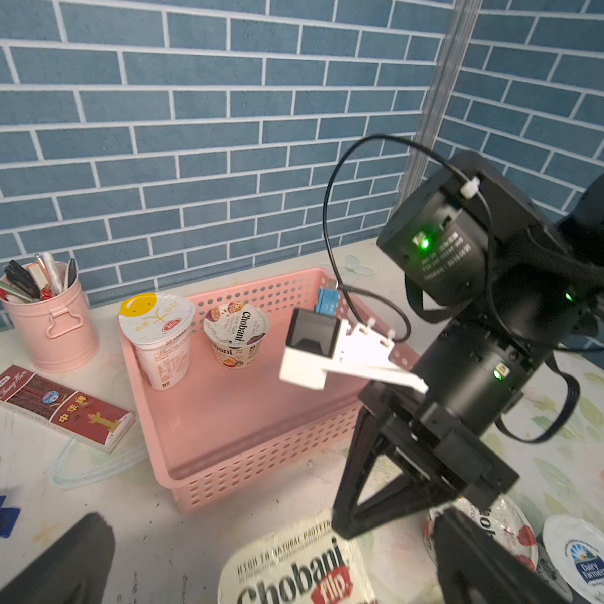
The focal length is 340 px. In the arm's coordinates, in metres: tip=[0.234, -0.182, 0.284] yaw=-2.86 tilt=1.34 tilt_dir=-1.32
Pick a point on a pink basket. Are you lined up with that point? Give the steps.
Pink basket: pixel (233, 424)
Where the gripper would land, going straight down: below the image
Error right in the image ~ -0.020 m
Error up in the image ~ 0.215 m
Image right, in the arm's axes = (cos(yaw), sin(yaw)) = (cos(-2.86), sin(-2.86)) = (-0.961, -0.278)
Image up, in the arm's axes = (-sin(yaw), cos(yaw)) = (0.278, -0.961)
Move = error right * image right + error up * image up = -0.020 * (-0.961, -0.278) + 0.215 * (0.278, -0.961) = (0.079, -0.201) m
Goal = tip + move = (0.234, -0.182) + (0.079, -0.201) = (0.313, -0.383) m
Length of the move = sqrt(0.079**2 + (-0.201)**2) = 0.216 m
Lined up (within 0.02 m)? 0.216 >= 0.02, so no
